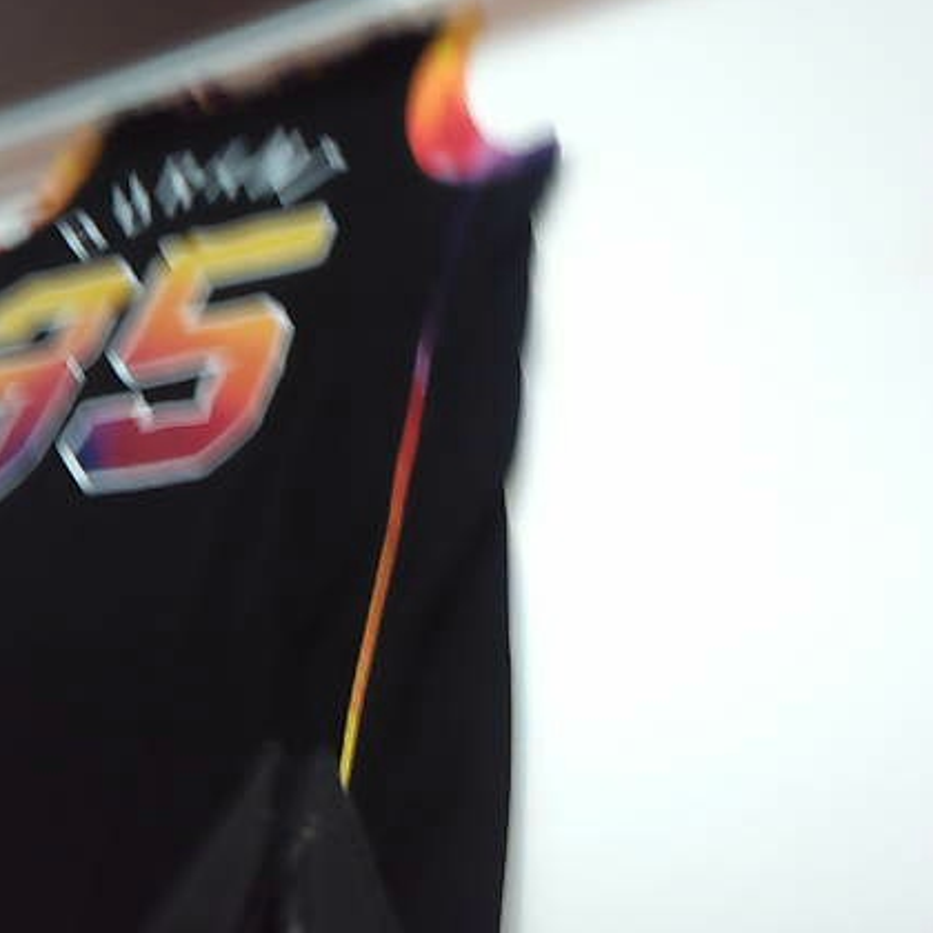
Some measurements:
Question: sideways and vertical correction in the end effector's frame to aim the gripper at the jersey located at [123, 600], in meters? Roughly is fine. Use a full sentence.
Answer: The in-plane displacement from the gripper axis to the jersey located at [123, 600] amounts to 0.10 m to the left and 0.17 m down.

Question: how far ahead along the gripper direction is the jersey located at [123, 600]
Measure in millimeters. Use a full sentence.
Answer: Moving straight along its axis, the tool tip reaches the level of the jersey located at [123, 600] after 209 mm.

